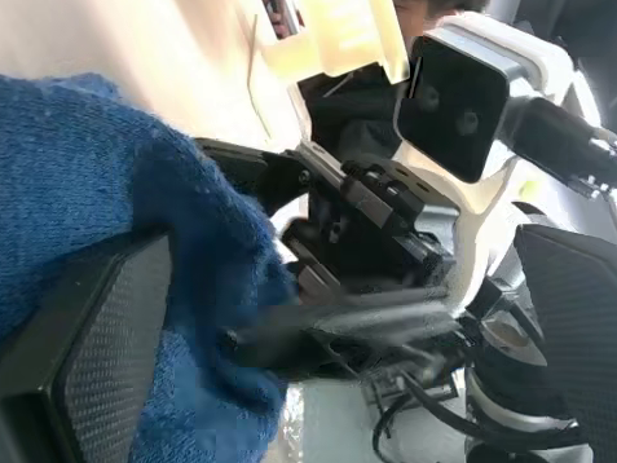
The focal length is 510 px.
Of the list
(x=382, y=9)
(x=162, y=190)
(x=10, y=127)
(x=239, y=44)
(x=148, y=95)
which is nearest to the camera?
(x=10, y=127)

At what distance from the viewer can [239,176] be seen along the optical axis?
18.0 centimetres

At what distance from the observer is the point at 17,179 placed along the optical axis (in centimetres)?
7.3

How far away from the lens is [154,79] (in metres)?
0.187

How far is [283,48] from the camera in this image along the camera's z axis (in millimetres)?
403

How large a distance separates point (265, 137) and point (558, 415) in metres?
0.241

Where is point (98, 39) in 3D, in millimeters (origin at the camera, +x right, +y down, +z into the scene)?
(-65, -60, 154)

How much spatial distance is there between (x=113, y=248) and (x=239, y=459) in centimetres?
6.2

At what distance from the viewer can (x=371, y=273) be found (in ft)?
0.498

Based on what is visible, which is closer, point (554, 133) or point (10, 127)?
point (10, 127)

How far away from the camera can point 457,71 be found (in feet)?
0.448

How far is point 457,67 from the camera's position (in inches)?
5.36

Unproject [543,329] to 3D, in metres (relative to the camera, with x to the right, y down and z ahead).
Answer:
(0.042, 0.018, 0.093)

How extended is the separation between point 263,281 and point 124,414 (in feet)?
0.171

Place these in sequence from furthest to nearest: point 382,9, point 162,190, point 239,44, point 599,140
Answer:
point 239,44 → point 382,9 → point 599,140 → point 162,190

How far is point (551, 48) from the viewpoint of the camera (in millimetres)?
139

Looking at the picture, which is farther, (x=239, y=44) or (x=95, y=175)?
(x=239, y=44)

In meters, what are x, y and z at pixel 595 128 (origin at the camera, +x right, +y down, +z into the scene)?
(0.075, -0.027, 0.132)

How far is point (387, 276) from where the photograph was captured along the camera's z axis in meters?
0.149

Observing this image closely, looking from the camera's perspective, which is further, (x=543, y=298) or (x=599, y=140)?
(x=599, y=140)

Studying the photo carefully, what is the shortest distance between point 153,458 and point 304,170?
0.374 feet

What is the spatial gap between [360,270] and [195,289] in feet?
0.186

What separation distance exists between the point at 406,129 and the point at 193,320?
0.086 meters
